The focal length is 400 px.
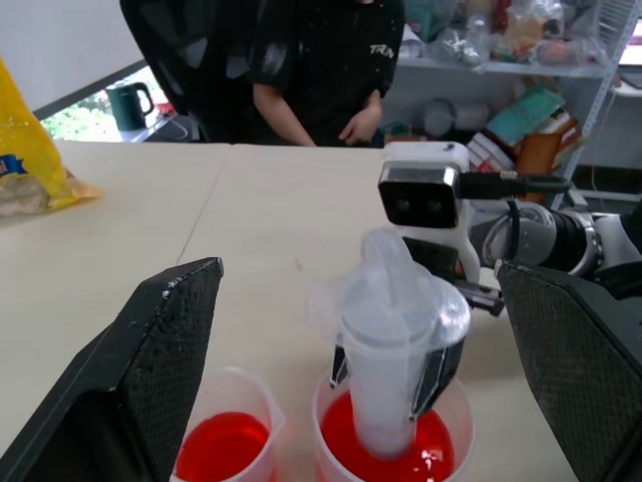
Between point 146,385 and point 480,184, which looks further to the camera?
point 480,184

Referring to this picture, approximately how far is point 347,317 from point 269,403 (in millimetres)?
106

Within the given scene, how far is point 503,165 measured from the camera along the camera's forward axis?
57.20 inches

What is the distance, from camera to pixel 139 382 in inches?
2.42

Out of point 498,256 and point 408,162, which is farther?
point 498,256

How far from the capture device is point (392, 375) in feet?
0.560

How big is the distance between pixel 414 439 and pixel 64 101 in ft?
3.896

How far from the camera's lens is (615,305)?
0.235 feet

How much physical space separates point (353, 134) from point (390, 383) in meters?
0.984

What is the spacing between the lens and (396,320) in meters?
0.161

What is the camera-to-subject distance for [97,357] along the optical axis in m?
0.061

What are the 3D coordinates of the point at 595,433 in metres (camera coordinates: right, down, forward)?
(0.046, 0.031, 0.066)

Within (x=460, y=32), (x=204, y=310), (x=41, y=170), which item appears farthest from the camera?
(x=460, y=32)

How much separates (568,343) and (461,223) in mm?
209

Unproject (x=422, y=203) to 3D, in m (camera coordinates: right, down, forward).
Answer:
(0.061, -0.025, 0.238)

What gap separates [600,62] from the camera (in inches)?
50.77

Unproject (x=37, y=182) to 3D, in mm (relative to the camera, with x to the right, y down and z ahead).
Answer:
(-372, -83, 509)

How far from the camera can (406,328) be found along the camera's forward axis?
160mm

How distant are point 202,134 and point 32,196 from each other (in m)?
0.637

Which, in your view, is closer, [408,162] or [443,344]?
[443,344]

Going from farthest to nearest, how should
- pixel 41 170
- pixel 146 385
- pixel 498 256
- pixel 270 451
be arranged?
pixel 41 170 > pixel 498 256 > pixel 270 451 > pixel 146 385

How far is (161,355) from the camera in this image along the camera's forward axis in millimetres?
68

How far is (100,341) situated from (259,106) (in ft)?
3.332
